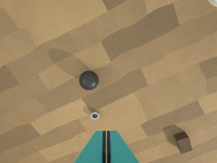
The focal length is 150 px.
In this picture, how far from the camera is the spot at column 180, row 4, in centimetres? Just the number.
27.2
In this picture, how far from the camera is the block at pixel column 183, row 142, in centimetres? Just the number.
37.1
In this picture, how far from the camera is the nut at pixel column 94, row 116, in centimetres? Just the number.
35.6
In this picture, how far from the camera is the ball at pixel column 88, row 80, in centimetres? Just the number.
28.4
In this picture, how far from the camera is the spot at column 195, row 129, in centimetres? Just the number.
38.4
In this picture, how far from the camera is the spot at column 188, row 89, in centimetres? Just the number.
33.9
